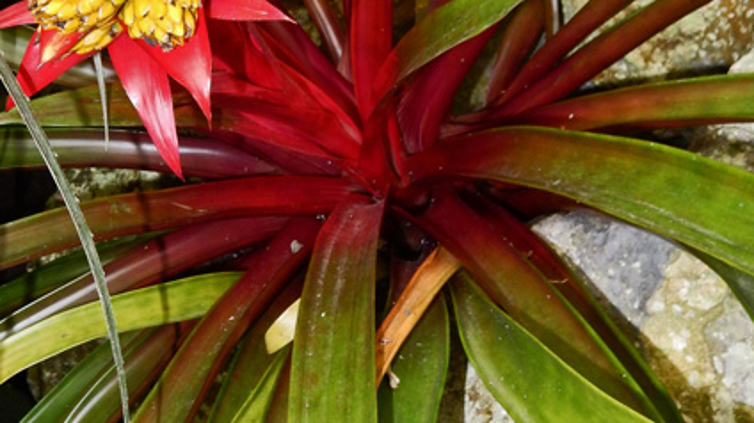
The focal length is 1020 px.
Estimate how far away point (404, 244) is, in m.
0.561
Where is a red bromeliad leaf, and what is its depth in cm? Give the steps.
Location: (148, 95)
Edges: (121, 36), (182, 178)
Span in the image = sqrt((182 - 121)^2 + (178 - 36)^2) = 155 px
Actual span: about 5.8 cm
Depth = focal length * actual span / span in the image = 1020 * 5.8 / 155 = 38.2 cm
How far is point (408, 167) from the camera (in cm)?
54.6
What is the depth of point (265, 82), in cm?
47.7
